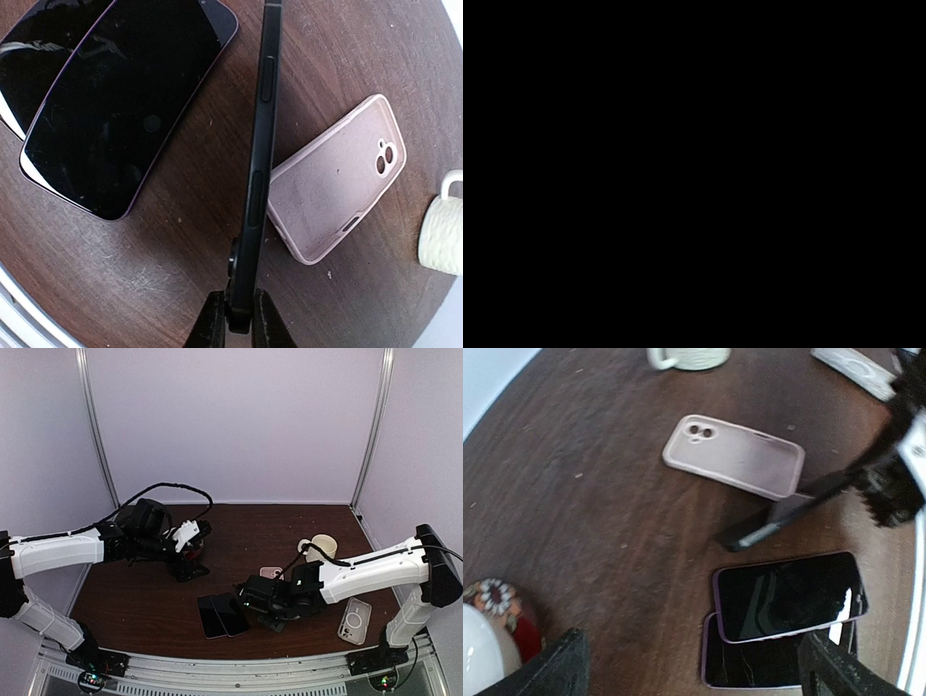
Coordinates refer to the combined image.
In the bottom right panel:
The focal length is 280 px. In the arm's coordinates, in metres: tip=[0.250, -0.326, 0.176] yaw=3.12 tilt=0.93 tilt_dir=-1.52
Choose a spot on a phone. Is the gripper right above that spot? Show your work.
Phone: pixel (786, 590)
Where the gripper would land: (710, 646)
Error right in the image ≈ 0.071 m
Error up in the image ≈ 0.048 m
Image right, in the arm's axes = (cos(yaw), sin(yaw)) = (cos(3.12), sin(3.12)) = (-1.000, 0.022)
Image up, in the arm's axes = (-sin(yaw), cos(yaw)) = (-0.022, -1.000)
Move = error right × image right + error up × image up = 0.071 × (-1.000, 0.022) + 0.048 × (-0.022, -1.000) = (-0.072, -0.046) m
New position = tip + move = (0.250, -0.326) + (-0.072, -0.046) = (0.178, -0.372) m
Length of the move = √((-0.072)² + (-0.046)²) = 0.085 m
Lined up (within 0.02 m)? 0.085 ≥ 0.02, so no
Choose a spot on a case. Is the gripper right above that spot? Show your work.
Case: pixel (735, 455)
Where the gripper would land: (710, 646)
Error right in the image ≈ 0.033 m
Error up in the image ≈ 0.204 m
Image right, in the arm's axes = (cos(yaw), sin(yaw)) = (cos(3.12), sin(3.12)) = (-1.000, 0.022)
Image up, in the arm's axes = (-sin(yaw), cos(yaw)) = (-0.022, -1.000)
Move = error right × image right + error up × image up = 0.033 × (-1.000, 0.022) + 0.204 × (-0.022, -1.000) = (-0.037, -0.203) m
New position = tip + move = (0.250, -0.326) + (-0.037, -0.203) = (0.213, -0.529) m
Length of the move = √((-0.037)² + (-0.203)²) = 0.206 m
Lined up (within 0.02 m)? 0.206 ≥ 0.02, so no
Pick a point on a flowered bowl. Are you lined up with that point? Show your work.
Flowered bowl: pixel (465, 645)
Where the gripper would land: (710, 646)
Error right in the image ≈ -0.249 m
Error up in the image ≈ -0.033 m
Image right, in the arm's axes = (cos(yaw), sin(yaw)) = (cos(3.12), sin(3.12)) = (-1.000, 0.022)
Image up, in the arm's axes = (-sin(yaw), cos(yaw)) = (-0.022, -1.000)
Move = error right × image right + error up × image up = -0.249 × (-1.000, 0.022) + (-0.033) × (-0.022, -1.000) = (0.250, 0.028) m
New position = tip + move = (0.250, -0.326) + (0.250, 0.028) = (0.500, -0.298) m
Length of the move = √(0.250² + 0.028²) = 0.252 m
Lined up (within 0.02 m)? 0.252 ≥ 0.02, so no
